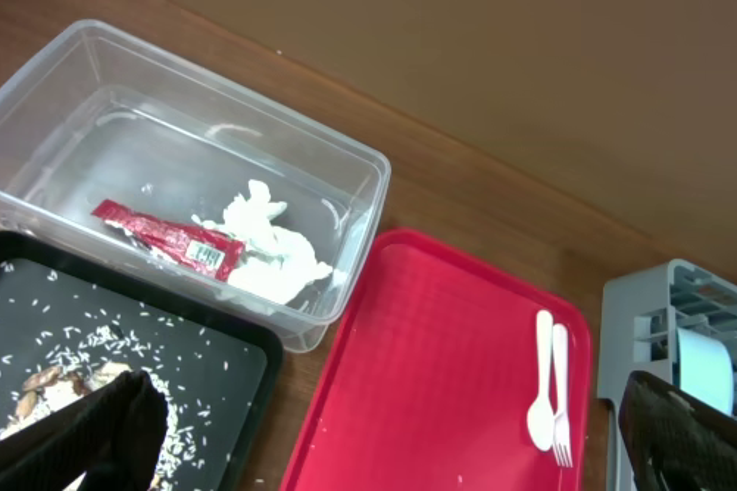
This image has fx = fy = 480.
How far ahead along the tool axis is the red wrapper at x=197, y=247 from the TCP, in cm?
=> Approx. 32 centimeters
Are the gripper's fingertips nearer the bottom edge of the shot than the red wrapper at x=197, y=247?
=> Yes
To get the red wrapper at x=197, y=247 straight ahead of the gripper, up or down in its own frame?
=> Down
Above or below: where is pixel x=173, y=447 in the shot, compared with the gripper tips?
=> Below
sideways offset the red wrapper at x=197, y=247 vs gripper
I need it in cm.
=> Left by 18 centimeters
